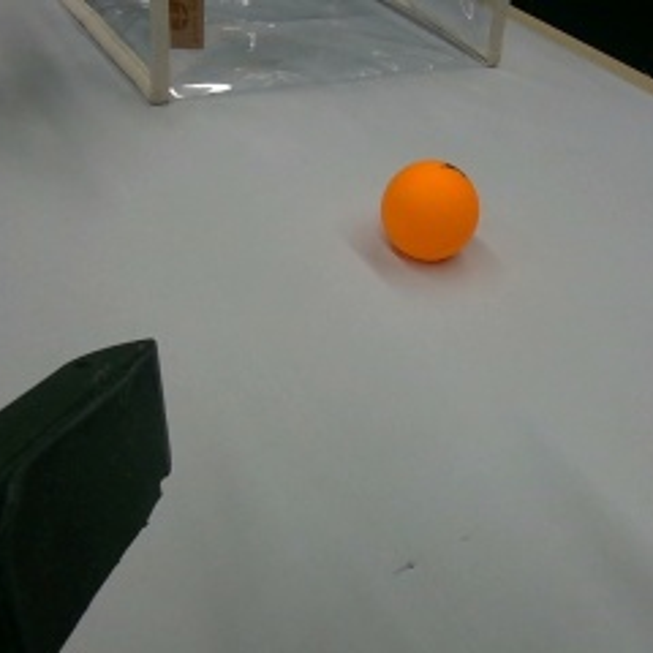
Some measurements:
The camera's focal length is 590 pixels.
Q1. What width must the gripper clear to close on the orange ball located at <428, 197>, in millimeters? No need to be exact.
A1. 38

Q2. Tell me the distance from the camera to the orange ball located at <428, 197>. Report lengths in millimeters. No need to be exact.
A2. 227

